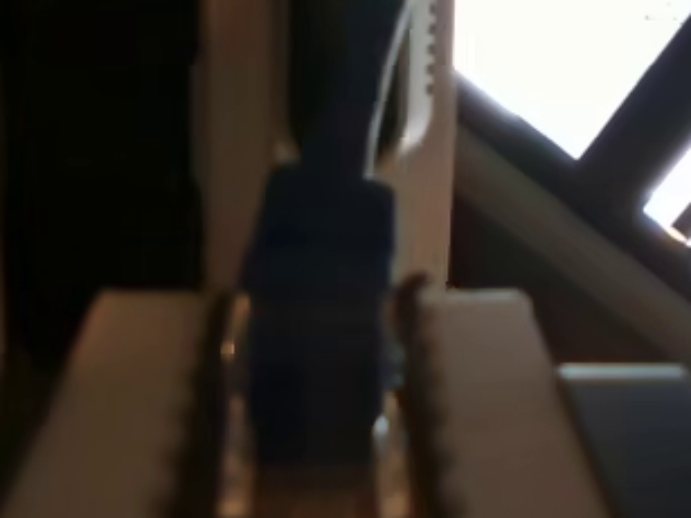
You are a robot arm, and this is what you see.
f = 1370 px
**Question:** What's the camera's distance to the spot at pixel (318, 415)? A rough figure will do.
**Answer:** That's 0.1 m.

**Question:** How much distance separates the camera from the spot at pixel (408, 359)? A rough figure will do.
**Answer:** The spot at pixel (408, 359) sits about 0.1 m away.

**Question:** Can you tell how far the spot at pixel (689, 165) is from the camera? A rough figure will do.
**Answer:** It's 2.4 m away.

